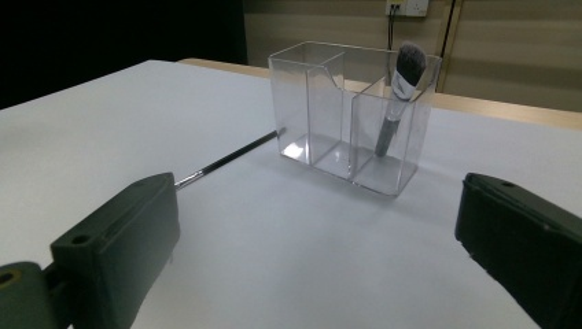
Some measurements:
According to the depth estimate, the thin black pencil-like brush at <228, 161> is 30.6 cm from the camera.
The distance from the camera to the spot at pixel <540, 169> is 26.1 cm.
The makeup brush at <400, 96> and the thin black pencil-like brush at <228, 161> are 17.9 cm apart.
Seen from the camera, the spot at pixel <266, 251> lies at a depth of 21.2 cm.
